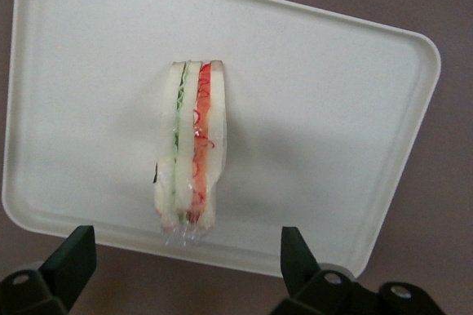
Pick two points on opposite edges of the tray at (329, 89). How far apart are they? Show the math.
True size ≈ 38.0 cm
Edges: (10, 80), (400, 173)
Apparent size = sqrt((400 - 10)^2 + (173 - 80)^2) = 401 px
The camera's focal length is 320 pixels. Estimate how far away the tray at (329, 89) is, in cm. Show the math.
Depth = focal length * true size / apparent size = 320 * 38.0 / 401 = 30.3 cm
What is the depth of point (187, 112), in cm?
24.7
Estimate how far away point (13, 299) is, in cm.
9.5
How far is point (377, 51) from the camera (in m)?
0.287
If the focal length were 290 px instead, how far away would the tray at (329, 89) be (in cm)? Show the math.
Depth = focal length * true size / apparent size = 290 * 38.0 / 401 = 27.5 cm
